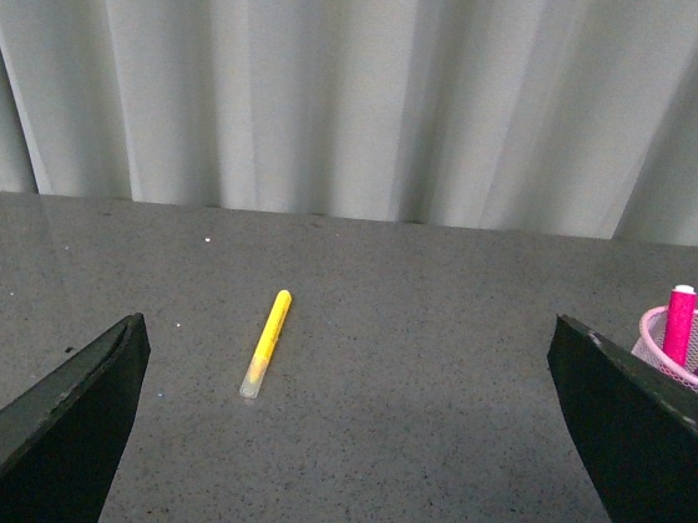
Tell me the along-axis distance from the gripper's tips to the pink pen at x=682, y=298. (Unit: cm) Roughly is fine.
Estimated 22 centimeters.
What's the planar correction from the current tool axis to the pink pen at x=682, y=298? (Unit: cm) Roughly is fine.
Shift 28 centimeters right and 16 centimeters down.
